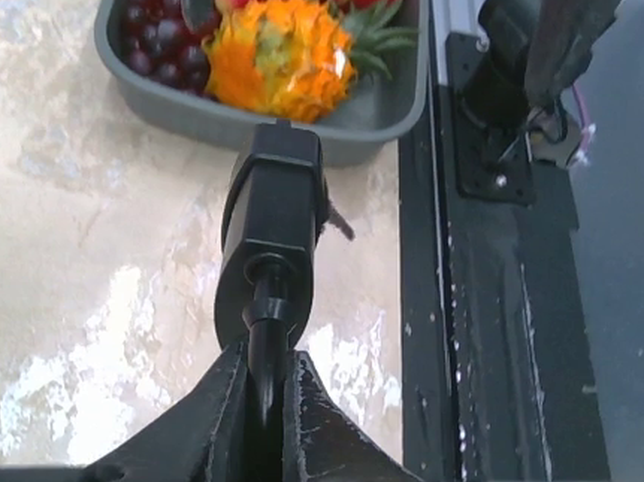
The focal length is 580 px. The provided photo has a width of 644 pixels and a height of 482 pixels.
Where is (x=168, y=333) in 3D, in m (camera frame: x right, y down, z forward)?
(-0.103, 0.062, 0.383)

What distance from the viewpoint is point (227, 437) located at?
0.303ft

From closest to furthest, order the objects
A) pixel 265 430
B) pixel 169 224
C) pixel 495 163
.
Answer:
pixel 265 430 → pixel 169 224 → pixel 495 163

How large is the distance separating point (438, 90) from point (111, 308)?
36.1 centimetres

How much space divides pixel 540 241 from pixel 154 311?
0.320 meters

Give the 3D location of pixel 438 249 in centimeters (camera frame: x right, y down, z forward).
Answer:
(9.4, 0.8, 47.7)

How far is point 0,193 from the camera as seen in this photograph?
15.81 inches

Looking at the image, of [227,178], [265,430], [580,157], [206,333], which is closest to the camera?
[265,430]

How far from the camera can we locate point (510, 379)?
42.7 cm

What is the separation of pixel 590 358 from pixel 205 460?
1.434ft

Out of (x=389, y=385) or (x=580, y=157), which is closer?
(x=389, y=385)

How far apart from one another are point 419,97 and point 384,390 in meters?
0.225

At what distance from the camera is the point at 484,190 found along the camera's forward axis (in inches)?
19.92

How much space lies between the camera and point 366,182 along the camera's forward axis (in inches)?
19.30

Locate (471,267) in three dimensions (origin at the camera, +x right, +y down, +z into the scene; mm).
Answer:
(119, 22, 469)

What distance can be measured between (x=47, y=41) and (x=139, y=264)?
0.727 feet

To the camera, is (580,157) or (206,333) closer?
(206,333)

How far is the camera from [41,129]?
436 mm

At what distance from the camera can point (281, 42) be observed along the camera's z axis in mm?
397

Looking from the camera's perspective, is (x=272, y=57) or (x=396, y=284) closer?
(x=272, y=57)

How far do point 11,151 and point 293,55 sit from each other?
0.218 meters

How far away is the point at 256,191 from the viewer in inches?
6.00

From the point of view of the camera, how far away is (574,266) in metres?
0.492
